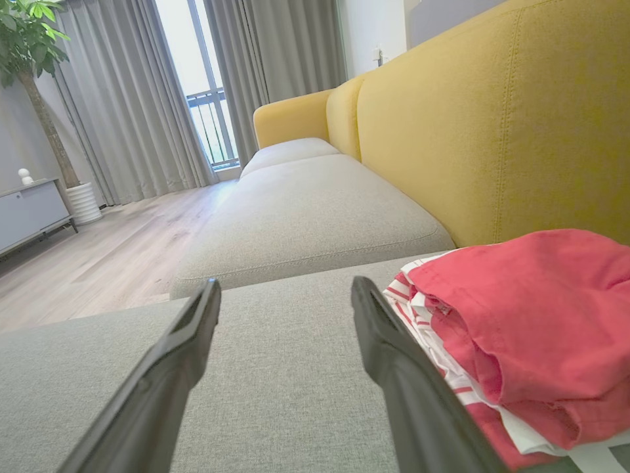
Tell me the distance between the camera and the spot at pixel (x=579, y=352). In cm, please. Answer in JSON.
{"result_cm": 18.4}
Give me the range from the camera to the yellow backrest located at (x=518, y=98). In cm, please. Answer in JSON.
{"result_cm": 49.1}
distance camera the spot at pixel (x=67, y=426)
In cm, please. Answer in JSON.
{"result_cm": 22.8}
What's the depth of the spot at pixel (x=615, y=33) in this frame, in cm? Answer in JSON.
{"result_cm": 45.7}
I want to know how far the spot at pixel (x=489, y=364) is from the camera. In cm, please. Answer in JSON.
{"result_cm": 18.6}
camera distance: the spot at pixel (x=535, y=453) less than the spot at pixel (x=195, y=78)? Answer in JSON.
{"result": true}
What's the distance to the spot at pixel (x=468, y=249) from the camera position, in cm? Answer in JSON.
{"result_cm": 27.9}
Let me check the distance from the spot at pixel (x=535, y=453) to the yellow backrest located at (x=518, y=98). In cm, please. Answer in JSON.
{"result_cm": 47.6}
